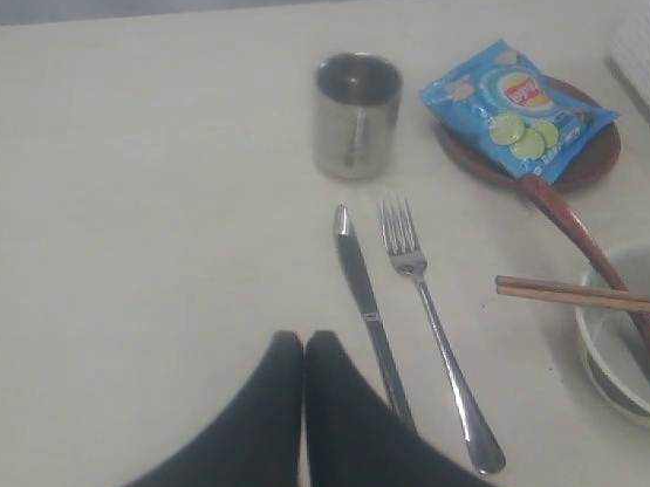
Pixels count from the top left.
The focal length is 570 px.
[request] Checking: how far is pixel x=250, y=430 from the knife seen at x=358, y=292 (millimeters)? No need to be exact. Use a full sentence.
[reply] The actual distance between pixel x=250, y=430 and the knife seen at x=358, y=292 is close to 330 mm.
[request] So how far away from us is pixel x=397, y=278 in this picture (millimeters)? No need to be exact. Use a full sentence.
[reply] From where the picture was taken, pixel x=397, y=278 is about 418 mm away.
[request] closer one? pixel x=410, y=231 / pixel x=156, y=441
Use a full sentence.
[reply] Comparing pixel x=410, y=231 with pixel x=156, y=441, the nearer to the camera is pixel x=156, y=441.
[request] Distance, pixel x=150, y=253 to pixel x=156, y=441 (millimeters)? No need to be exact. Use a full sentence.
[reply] Measured point to point, pixel x=150, y=253 and pixel x=156, y=441 are 140 mm apart.
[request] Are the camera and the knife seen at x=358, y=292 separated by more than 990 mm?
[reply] No.
